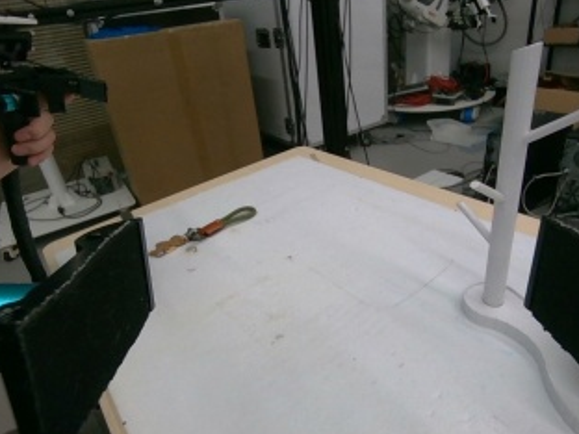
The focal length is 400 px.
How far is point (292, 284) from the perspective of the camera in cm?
50.0

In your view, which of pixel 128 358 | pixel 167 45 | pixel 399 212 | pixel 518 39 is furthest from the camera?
pixel 518 39

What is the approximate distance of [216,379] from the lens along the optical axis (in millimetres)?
390

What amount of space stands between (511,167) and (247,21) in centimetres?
229.7

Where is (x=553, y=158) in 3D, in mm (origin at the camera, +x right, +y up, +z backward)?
(1125, 249, -1690)

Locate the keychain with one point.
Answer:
[205, 230]

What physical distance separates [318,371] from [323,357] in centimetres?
1.9

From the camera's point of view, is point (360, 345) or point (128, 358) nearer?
point (360, 345)

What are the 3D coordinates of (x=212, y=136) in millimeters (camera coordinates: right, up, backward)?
(-412, 433, -2169)

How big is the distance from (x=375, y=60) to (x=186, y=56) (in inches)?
49.53

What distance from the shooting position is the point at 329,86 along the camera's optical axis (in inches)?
59.90

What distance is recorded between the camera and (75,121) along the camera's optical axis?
2.731m

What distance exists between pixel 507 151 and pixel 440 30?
3122 millimetres

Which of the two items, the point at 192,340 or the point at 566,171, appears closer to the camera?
the point at 192,340

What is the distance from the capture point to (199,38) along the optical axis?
1.951 metres

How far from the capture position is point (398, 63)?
311.4 centimetres

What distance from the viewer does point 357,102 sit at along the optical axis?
2635mm

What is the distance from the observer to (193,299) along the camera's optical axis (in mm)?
503
